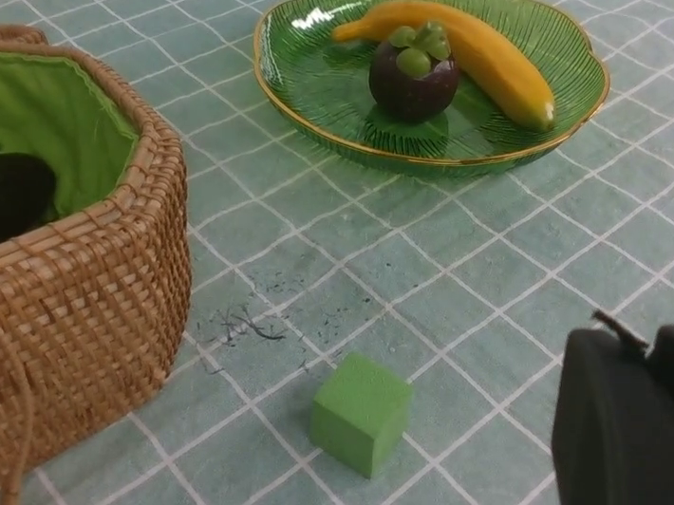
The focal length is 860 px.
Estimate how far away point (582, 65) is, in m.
0.621
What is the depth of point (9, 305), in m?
0.334
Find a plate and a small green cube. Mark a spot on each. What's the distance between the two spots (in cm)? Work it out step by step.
Plate: pixel (310, 71), depth ≈ 65.1 cm
Small green cube: pixel (361, 402), depth ≈ 39.2 cm
Offset in the image plane ≈ 18.3 cm
Depth offset = 65.1 - 39.2 = 25.9 cm
Straight-line distance = √(offset in the image plane² + depth offset²) = √(18.3² + 25.9²) = 31.7 cm
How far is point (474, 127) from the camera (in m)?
0.607
